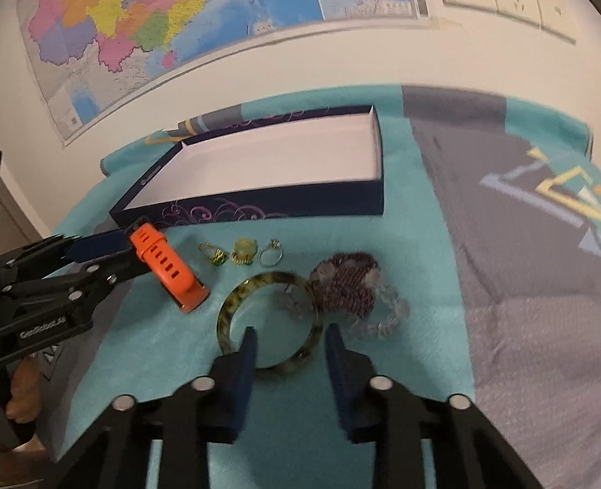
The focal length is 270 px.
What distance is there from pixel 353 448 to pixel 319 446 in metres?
0.015

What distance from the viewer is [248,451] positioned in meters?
0.093

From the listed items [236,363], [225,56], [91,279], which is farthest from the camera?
[225,56]

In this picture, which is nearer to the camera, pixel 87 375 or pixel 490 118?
pixel 87 375

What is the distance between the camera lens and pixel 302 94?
36.7 cm

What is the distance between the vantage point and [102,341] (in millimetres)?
159

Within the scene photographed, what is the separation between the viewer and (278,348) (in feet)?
0.433

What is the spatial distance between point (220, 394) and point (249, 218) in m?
0.164

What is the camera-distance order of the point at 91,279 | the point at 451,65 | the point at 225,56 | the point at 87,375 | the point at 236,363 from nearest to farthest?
the point at 236,363, the point at 91,279, the point at 87,375, the point at 451,65, the point at 225,56

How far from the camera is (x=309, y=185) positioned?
183 mm

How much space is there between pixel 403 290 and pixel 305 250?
71 millimetres

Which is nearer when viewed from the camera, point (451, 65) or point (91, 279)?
point (91, 279)

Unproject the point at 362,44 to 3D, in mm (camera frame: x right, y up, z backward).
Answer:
(91, 292, -299)

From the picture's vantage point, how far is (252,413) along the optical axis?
10.7cm

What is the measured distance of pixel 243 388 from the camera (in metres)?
0.077

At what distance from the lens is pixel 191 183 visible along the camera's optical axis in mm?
305

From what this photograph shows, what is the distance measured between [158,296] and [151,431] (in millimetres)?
141

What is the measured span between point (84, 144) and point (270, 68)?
0.572 meters

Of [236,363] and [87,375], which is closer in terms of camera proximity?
[236,363]

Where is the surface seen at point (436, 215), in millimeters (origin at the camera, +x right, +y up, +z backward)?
(99, 23, -176)

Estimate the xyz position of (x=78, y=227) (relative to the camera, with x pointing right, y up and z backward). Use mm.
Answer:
(-378, 39, -341)

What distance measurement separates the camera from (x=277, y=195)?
194 mm

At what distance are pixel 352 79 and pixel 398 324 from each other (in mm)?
362
